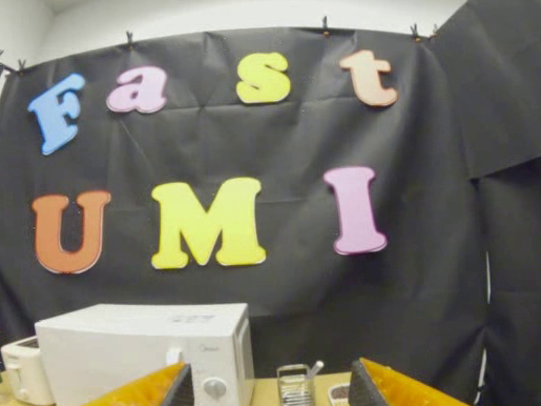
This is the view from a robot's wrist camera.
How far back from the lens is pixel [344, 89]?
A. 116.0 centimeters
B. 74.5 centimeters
A
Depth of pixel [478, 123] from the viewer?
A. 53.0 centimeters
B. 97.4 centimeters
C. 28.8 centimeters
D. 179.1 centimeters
B
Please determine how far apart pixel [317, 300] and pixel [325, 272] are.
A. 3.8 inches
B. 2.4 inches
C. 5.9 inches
A
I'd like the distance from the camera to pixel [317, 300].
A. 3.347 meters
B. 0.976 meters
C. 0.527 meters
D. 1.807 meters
B
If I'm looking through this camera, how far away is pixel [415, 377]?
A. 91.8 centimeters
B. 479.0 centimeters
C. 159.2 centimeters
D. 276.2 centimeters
A
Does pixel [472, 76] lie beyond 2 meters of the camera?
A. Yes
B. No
B
